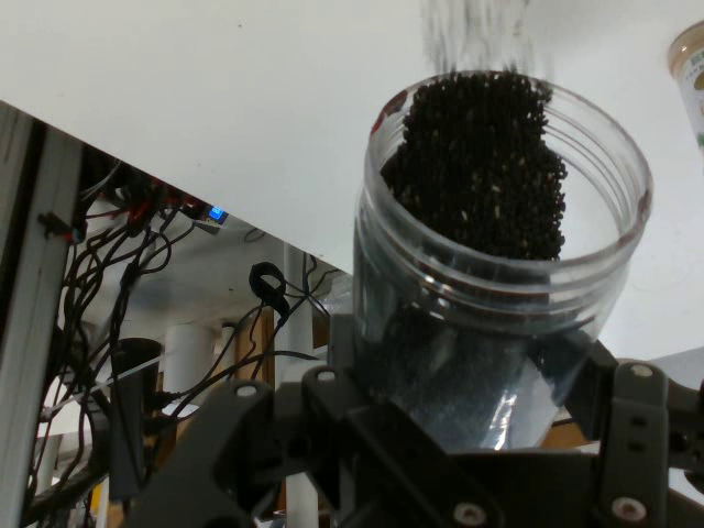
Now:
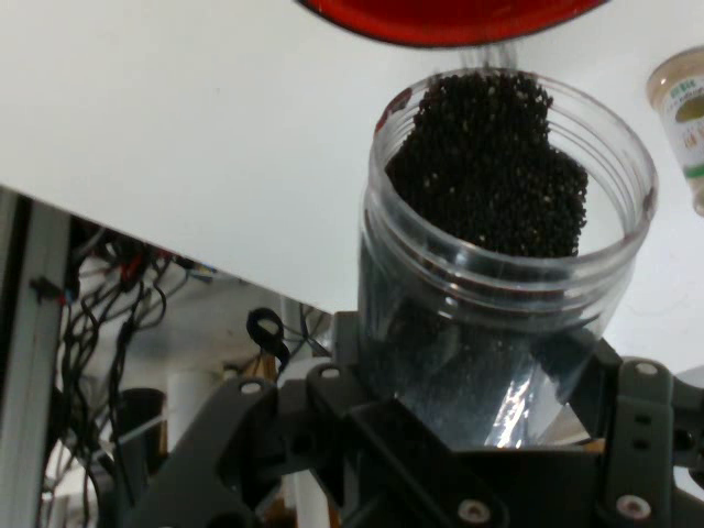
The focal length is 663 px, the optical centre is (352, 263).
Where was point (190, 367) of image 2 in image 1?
[190, 321]
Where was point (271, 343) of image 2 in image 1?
[272, 296]
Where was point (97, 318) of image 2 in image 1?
[101, 259]
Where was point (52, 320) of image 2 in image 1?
[58, 256]
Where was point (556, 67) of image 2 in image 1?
[578, 26]
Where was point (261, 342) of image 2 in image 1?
[262, 294]
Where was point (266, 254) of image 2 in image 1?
[274, 201]
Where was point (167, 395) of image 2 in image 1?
[165, 347]
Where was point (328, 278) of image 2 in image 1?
[334, 231]
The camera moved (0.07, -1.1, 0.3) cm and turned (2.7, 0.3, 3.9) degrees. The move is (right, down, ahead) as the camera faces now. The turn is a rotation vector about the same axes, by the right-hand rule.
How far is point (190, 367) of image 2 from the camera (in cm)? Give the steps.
Same point in image 1: (190, 321)
Lens distortion: small
With the camera's turn undone = (190, 321) rotated by (-2.7, -0.3, -3.9) degrees = (191, 364)
Parallax in y = 364 - 367 = -3 px, too small to triangulate
Depth by eye ≈ 192.5 cm
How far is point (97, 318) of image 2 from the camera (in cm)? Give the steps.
Same point in image 1: (101, 259)
Lens distortion: small
With the camera's turn undone = (101, 259) rotated by (-2.7, -0.3, -3.9) degrees = (98, 308)
Parallax in y = 308 - 318 = -10 px
Pixels from centre = 308 - 263 = 45 px
Depth = (focal length × move down - pixels from centre × move ahead) / parallax = (663 × (-1.1) - 45 × 0.3) / (-10) = (-729.3 - 13.5) / (-10) = -742.8 / (-10) = 74.3 cm
